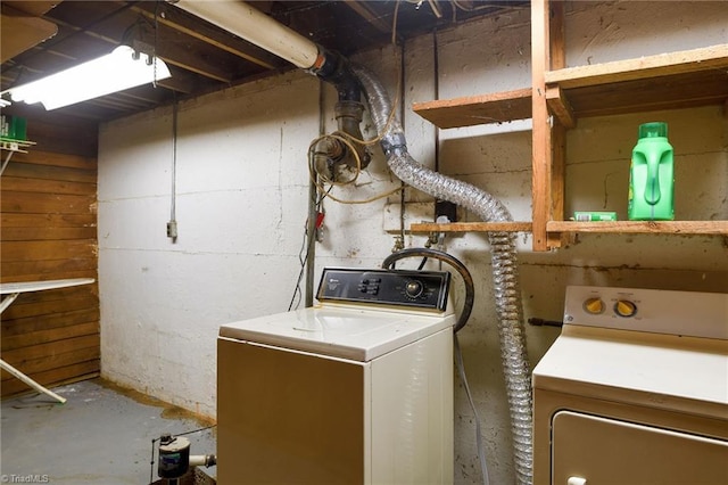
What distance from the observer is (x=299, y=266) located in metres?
2.40

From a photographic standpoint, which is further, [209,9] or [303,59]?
[303,59]

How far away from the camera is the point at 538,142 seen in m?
1.31

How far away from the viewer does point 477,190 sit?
170 cm

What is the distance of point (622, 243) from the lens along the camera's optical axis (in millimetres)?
1567

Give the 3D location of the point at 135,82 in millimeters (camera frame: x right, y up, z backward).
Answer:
(-1138, 797, -2193)

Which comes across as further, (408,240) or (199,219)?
(199,219)

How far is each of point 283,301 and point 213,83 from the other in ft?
4.80

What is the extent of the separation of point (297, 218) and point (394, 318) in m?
1.02

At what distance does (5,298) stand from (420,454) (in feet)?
10.3

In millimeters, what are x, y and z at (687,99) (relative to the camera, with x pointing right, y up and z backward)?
(1040, 459, -1413)

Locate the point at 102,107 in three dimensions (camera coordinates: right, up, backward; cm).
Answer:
(-195, 100, -328)

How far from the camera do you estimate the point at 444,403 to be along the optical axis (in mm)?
1654

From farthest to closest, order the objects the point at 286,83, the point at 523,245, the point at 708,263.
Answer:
the point at 286,83 > the point at 523,245 > the point at 708,263

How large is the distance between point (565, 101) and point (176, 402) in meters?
2.93

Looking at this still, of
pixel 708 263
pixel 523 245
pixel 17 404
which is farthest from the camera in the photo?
pixel 17 404

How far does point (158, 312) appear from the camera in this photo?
3143 millimetres

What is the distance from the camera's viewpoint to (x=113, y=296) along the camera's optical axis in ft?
11.6

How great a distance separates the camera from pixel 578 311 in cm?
149

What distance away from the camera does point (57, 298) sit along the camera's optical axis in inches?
135

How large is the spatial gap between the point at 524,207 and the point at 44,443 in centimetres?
288

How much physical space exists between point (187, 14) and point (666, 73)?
6.22 ft

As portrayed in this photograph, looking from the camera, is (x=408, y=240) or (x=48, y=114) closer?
(x=408, y=240)
